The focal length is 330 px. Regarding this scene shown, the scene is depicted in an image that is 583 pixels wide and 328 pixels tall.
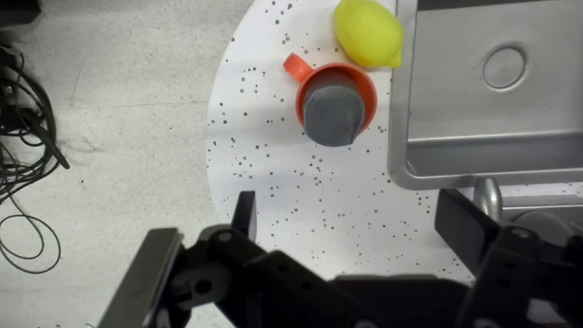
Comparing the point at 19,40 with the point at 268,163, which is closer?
the point at 268,163

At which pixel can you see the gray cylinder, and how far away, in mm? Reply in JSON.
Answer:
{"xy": [333, 116], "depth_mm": 211}

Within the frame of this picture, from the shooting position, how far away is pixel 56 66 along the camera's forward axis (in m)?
0.812

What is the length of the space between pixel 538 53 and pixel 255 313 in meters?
0.362

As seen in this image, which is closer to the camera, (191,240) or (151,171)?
(151,171)

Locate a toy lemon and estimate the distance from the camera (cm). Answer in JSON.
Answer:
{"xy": [367, 33], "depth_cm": 22.7}

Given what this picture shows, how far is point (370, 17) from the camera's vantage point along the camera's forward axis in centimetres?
22.4

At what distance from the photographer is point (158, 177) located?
0.922 meters

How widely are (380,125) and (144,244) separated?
224mm

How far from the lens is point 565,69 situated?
0.322m

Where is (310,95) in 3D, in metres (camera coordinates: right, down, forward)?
(0.013, -0.044, 0.212)

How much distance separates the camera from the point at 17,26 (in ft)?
2.554

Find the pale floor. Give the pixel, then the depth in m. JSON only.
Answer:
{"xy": [137, 150], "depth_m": 0.893}

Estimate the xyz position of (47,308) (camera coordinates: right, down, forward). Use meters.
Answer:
(-0.819, 0.487, 1.125)

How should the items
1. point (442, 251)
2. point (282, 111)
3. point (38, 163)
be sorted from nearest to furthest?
1. point (282, 111)
2. point (442, 251)
3. point (38, 163)

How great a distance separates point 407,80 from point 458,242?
0.523 feet

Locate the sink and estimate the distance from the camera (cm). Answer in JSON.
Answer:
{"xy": [400, 132], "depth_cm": 28.2}

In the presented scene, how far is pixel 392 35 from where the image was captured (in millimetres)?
228

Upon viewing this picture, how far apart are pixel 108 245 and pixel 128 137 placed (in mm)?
369

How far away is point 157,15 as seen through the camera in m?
0.764

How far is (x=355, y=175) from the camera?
0.303 meters
